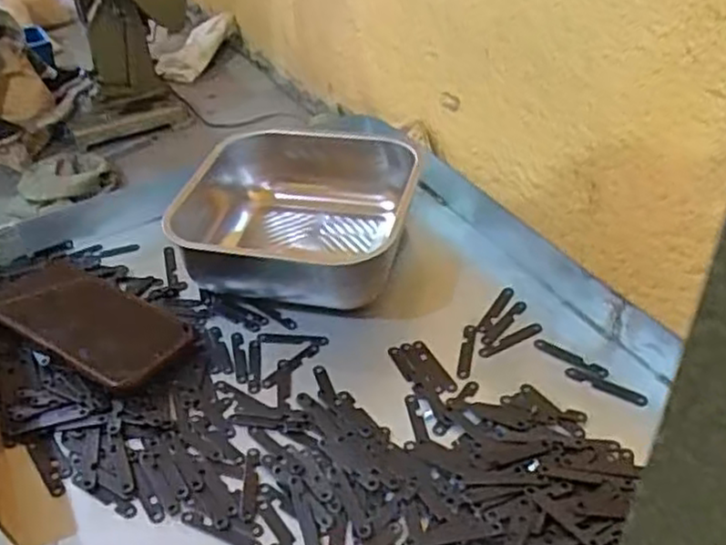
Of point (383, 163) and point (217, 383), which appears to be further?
point (383, 163)

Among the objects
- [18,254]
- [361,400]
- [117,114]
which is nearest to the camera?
[361,400]

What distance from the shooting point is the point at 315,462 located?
430 mm

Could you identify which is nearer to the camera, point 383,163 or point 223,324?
point 223,324

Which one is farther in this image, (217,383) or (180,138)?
(180,138)

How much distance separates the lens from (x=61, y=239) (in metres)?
0.618

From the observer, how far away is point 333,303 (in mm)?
528

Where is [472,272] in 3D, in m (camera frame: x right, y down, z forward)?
(0.086, 0.000, 0.588)

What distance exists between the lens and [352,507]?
40.3 centimetres

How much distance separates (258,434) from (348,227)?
24.7 cm

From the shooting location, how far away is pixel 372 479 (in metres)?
0.416

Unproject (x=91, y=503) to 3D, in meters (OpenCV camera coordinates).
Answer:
(-0.160, 0.136, 0.414)

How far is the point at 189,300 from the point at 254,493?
19.3 centimetres

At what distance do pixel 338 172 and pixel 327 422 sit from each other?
0.839 ft

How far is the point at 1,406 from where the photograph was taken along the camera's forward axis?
1.547ft

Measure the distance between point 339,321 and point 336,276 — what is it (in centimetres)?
5.3

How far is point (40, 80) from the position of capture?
2.494 metres

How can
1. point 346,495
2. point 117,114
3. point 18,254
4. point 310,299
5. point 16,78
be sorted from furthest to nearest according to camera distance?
point 117,114 → point 16,78 → point 18,254 → point 310,299 → point 346,495

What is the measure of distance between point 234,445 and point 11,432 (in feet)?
0.488

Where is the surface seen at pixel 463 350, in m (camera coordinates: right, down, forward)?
(0.069, 0.054, 0.509)

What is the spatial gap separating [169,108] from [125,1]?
0.384 meters

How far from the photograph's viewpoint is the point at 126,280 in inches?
22.73

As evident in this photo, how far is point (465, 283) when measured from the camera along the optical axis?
0.572 metres
